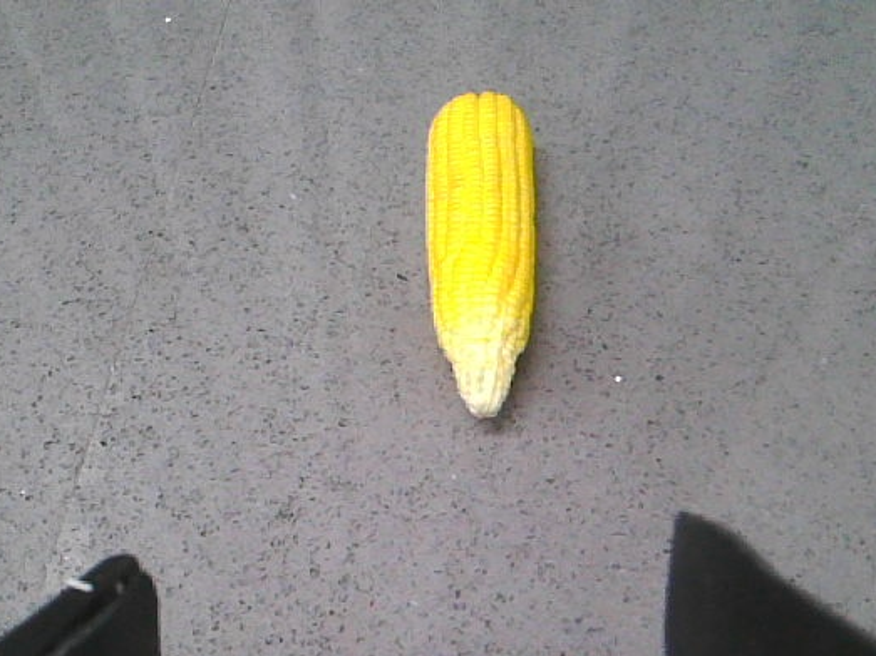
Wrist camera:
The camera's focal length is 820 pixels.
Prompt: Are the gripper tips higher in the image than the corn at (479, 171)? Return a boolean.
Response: False.

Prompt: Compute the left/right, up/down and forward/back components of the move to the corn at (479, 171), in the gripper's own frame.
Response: It's 30 mm right, 30 mm up and 281 mm forward in the gripper's frame.

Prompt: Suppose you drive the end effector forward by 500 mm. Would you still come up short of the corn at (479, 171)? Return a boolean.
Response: false

